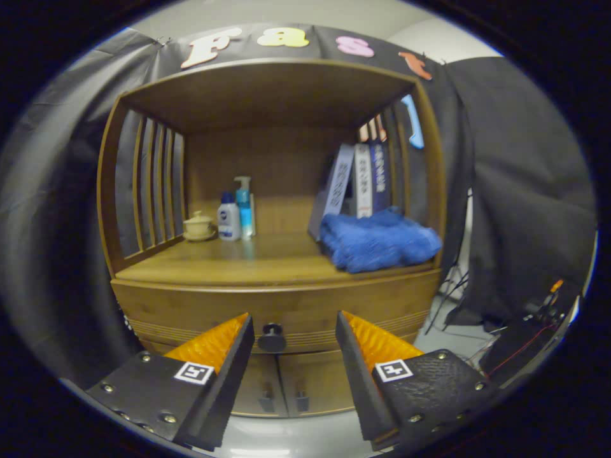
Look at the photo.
The offset in depth of the lidded cup located at (198, 225) relative to the wooden countertop located at (242, 261) is 14 cm.
Between the spot at (442, 206) and the folded blue towel located at (379, 240), the distance is 13 cm.
Measured in 3D, the distance from the lidded cup located at (198, 225) to the spot at (224, 329) is 44 cm.
The folded blue towel located at (379, 240) sits 27 cm from the camera.
The straight-line distance between the wooden cabinet located at (273, 299) and the wooden countertop located at (242, 261) is 12 cm.
The spot at (125, 178) and the spot at (373, 343) sit about 74 cm from each other.
